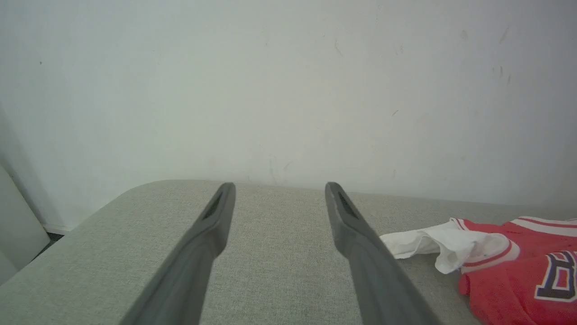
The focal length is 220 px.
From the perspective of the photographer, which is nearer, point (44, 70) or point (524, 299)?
point (524, 299)

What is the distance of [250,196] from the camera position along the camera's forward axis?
370mm

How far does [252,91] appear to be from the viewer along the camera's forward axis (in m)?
0.438

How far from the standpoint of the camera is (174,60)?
1.413 feet

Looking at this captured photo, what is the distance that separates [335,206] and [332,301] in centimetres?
15.4

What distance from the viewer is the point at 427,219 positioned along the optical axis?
304 mm

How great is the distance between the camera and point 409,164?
0.461 m

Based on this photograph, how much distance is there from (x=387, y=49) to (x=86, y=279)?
51.4 centimetres

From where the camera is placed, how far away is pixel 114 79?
46.6 cm

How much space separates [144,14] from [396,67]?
470 millimetres

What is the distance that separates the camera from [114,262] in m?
0.242

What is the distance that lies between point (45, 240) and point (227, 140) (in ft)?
2.726

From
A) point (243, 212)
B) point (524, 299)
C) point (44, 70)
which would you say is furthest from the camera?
point (44, 70)

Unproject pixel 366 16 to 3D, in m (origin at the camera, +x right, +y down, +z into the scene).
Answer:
(0.129, -0.230, 0.354)

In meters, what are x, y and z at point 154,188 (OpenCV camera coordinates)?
(-0.250, 0.059, 0.416)

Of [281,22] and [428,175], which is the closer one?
[281,22]

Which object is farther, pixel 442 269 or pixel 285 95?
pixel 285 95

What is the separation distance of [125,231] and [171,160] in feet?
0.911

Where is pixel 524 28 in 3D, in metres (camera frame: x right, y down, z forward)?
(0.377, -0.206, 0.326)

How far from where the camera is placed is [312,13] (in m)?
0.363

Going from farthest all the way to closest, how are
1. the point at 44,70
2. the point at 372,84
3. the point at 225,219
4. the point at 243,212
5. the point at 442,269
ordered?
1. the point at 44,70
2. the point at 372,84
3. the point at 243,212
4. the point at 442,269
5. the point at 225,219

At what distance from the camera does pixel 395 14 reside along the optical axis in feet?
1.138

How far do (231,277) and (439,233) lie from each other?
8.30 inches
